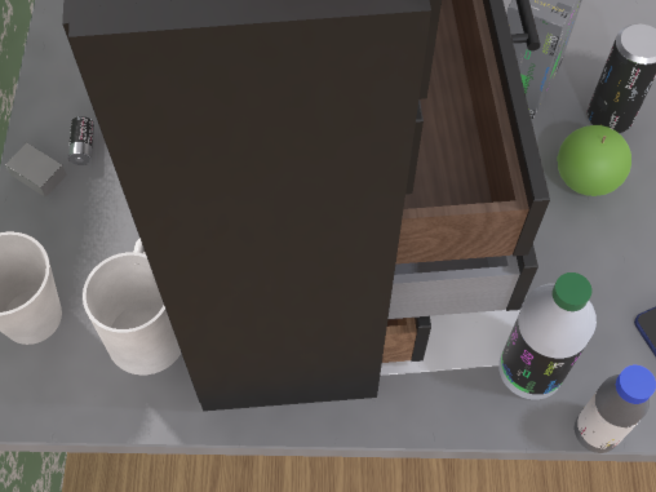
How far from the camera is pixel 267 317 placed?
2.447 ft

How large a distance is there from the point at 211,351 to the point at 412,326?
0.637ft

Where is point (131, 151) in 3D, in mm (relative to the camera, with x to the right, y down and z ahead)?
(-111, -53, 528)

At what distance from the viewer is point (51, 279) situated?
0.905 metres

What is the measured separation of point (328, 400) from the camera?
93.7cm

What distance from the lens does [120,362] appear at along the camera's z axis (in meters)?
0.933

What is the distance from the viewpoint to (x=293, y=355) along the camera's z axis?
82.3 centimetres

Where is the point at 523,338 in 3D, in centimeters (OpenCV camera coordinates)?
(17.4, 8.3, 85.0)

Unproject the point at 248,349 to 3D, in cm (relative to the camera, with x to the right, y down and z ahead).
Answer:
(-6.7, 8.7, 80.1)

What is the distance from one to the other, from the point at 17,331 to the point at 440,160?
0.446m

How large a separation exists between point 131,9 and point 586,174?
2.177 feet

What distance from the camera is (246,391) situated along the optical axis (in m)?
0.894

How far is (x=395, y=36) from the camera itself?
462 millimetres

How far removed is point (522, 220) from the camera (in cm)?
70.2

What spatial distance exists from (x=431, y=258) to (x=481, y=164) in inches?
3.91

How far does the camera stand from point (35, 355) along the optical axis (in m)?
0.962
